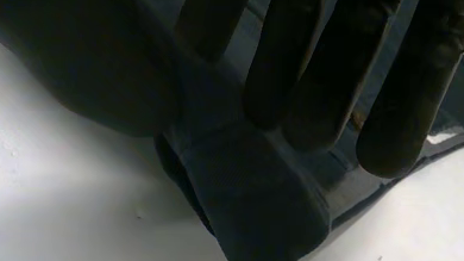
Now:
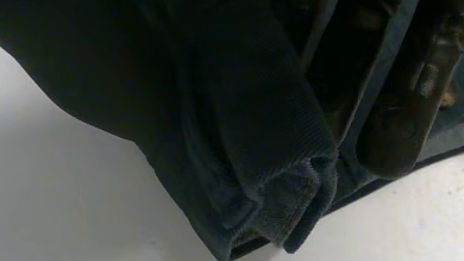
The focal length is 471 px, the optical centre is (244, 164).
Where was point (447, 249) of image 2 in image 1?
out of view
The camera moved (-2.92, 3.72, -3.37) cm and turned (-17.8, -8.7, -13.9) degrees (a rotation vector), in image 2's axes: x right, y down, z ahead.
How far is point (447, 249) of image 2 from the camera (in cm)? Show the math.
In image 1: out of view, so can't triangulate
Depth ~ 19.7 cm
